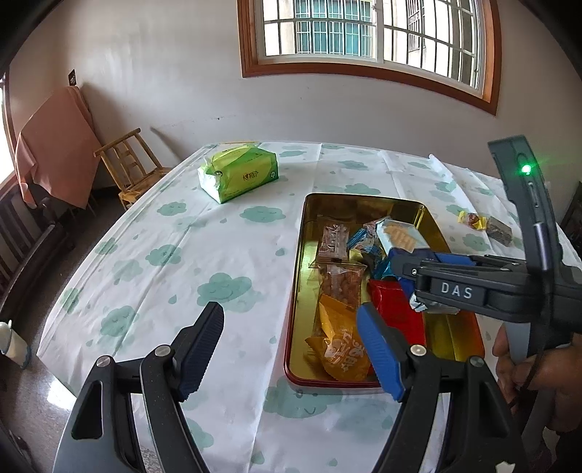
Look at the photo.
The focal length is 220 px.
Would you say the spot at pixel column 150, row 336 or the spot at pixel column 275, row 194 is farther from the camera? -> The spot at pixel column 275, row 194.
Tell me: the spot at pixel column 332, row 249 or the spot at pixel column 237, row 342, which is nearer the camera? -> The spot at pixel column 237, row 342.
Need depth of the spot at pixel column 381, row 393 from the camera. -> 6.2 inches.
Range to the spot at pixel column 403, row 366? -> 2.6 inches.
Camera distance of the spot at pixel column 380, row 158? -> 20.5 inches.
What is the direct line distance between the spot at pixel column 275, row 194 and the spot at pixel column 381, row 393? -> 13.6 inches.
